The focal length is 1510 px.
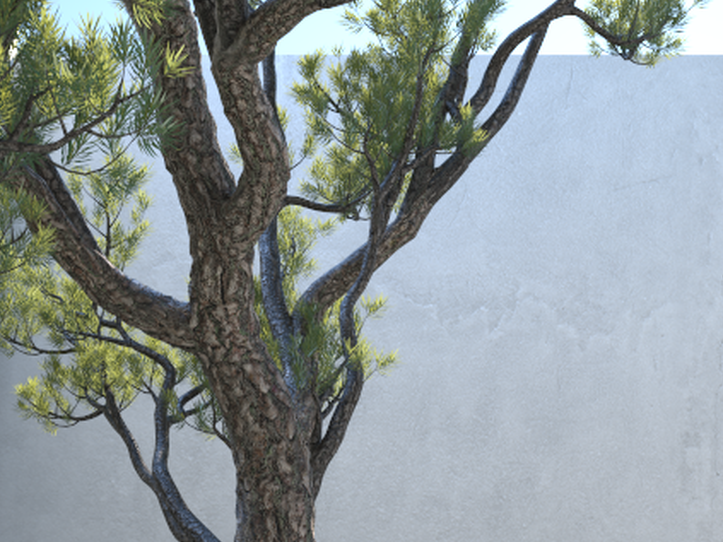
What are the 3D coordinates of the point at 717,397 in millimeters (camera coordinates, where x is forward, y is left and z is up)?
(4988, -1158, -415)

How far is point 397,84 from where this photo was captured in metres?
2.57

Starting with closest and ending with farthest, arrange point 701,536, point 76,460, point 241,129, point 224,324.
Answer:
point 241,129
point 224,324
point 701,536
point 76,460

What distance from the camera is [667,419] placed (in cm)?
500

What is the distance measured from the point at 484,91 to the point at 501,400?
2.47 m

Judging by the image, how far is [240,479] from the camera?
226cm

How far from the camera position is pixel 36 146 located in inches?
59.7

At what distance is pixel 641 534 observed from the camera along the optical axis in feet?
16.2

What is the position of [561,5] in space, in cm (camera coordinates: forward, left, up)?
(270, -34, 45)

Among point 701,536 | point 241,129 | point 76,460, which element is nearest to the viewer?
point 241,129

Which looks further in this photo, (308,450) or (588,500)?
(588,500)

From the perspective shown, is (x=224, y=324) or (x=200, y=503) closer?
(x=224, y=324)

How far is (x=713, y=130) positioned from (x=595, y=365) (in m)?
0.86

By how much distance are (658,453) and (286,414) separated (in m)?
2.94

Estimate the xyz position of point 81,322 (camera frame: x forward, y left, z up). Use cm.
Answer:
(317, 59, -11)

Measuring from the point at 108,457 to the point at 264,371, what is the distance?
10.3ft

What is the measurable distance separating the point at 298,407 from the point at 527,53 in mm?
845

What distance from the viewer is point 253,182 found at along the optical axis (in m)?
2.10

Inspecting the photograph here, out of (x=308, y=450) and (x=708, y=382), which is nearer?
(x=308, y=450)

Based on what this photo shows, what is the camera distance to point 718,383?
4.99 m

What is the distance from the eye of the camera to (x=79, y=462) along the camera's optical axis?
17.3 feet

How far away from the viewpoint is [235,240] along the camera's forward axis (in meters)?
2.18

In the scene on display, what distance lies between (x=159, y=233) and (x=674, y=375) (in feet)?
6.06
